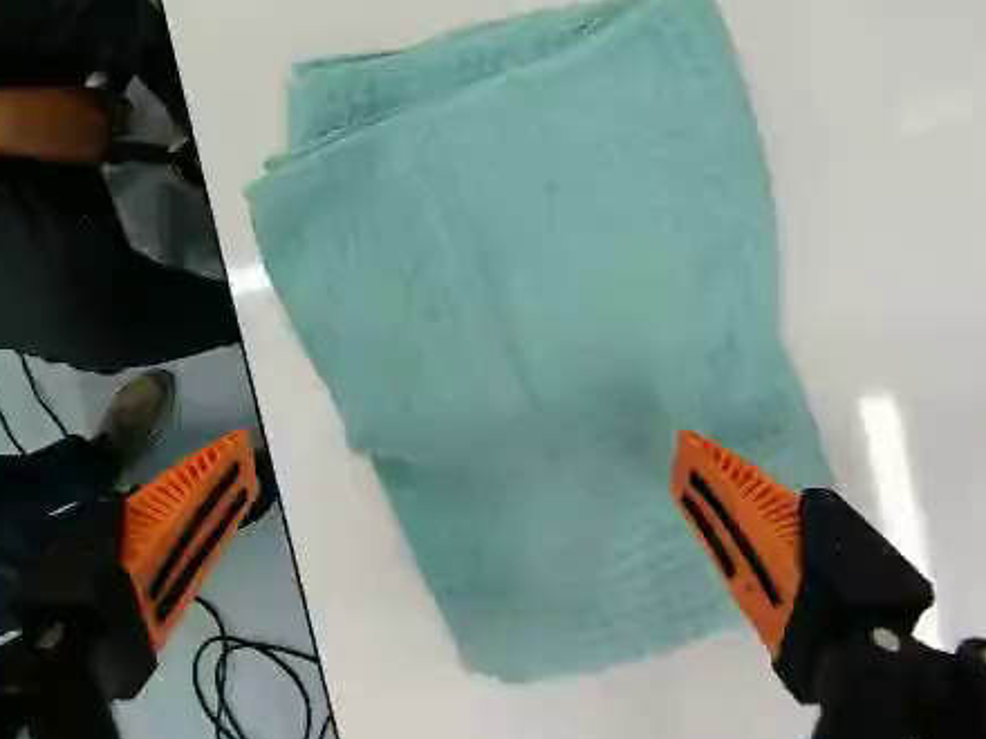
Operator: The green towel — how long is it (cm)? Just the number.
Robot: 24.8
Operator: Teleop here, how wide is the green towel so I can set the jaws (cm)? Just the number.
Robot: 17.1
